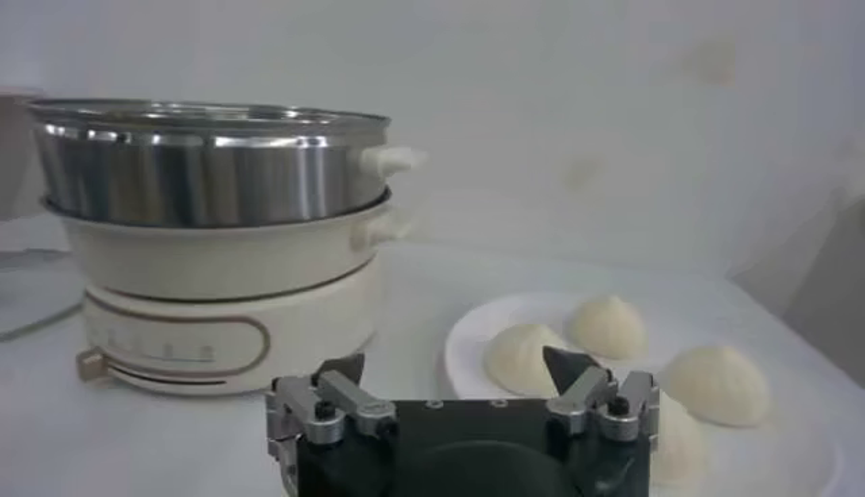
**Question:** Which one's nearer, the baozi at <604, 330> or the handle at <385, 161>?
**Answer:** the handle

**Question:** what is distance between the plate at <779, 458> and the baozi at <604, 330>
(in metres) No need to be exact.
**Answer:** 0.17 metres

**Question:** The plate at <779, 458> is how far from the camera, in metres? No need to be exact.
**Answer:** 0.33 metres

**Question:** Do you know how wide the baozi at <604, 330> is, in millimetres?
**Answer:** 75 millimetres

